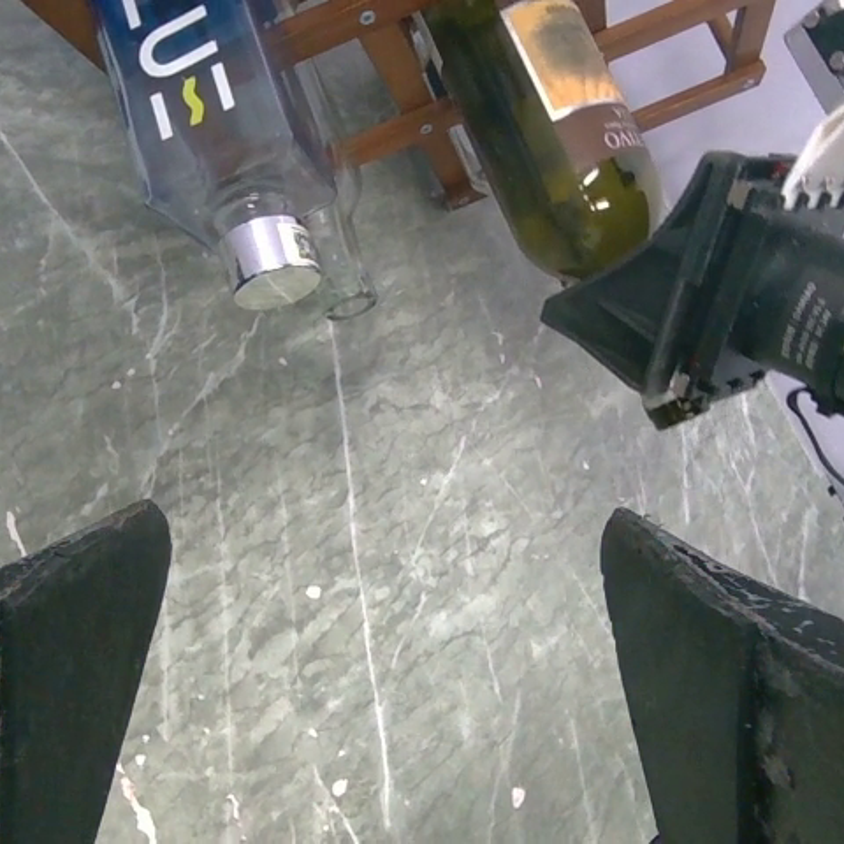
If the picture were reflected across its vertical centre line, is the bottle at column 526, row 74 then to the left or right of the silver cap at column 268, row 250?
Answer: left
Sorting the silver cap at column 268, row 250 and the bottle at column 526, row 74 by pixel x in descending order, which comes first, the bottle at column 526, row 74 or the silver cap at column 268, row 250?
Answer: the bottle
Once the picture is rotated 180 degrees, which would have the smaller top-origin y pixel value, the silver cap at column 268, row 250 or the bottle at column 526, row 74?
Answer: the silver cap
